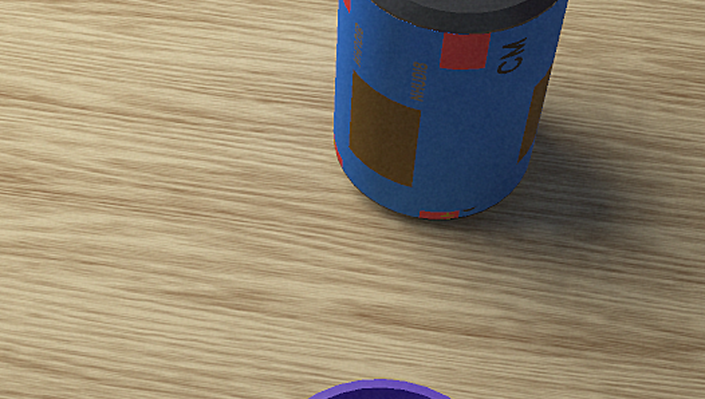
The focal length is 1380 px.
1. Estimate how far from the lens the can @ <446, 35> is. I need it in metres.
~0.410 meters
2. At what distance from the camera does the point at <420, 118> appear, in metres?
~0.445 meters
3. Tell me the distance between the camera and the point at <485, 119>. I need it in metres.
~0.446 meters
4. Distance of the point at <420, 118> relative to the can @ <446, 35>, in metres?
~0.042 meters
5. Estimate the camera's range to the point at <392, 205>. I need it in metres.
~0.491 meters
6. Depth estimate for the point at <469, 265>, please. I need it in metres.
~0.487 meters
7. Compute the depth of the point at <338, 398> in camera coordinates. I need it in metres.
~0.434 meters
